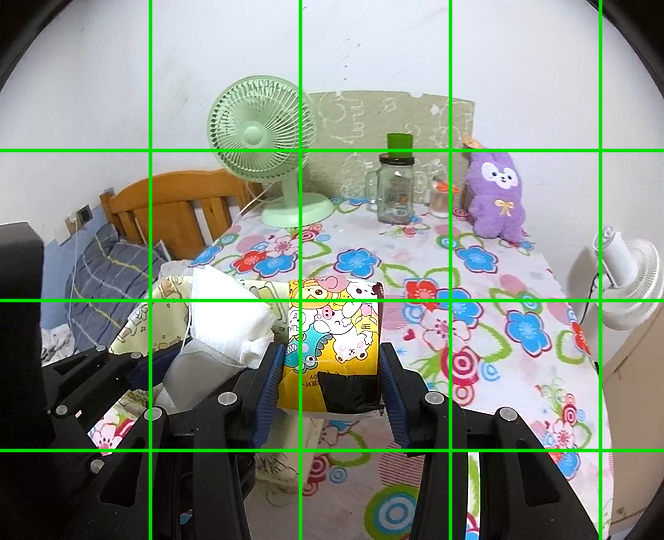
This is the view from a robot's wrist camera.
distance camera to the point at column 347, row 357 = 10.9 cm
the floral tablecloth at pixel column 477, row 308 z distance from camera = 31.2 cm
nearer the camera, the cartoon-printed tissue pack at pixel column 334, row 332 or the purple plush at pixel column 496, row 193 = The cartoon-printed tissue pack
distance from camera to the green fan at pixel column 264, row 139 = 37.8 cm
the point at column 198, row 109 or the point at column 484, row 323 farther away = The point at column 198, row 109
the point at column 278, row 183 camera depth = 66.8 cm
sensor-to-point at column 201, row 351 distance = 11.5 cm
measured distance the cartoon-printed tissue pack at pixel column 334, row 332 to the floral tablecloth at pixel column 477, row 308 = 28.2 cm
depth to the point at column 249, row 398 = 7.8 cm
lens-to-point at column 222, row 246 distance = 49.6 cm
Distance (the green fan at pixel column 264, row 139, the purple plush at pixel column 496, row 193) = 45.9 cm
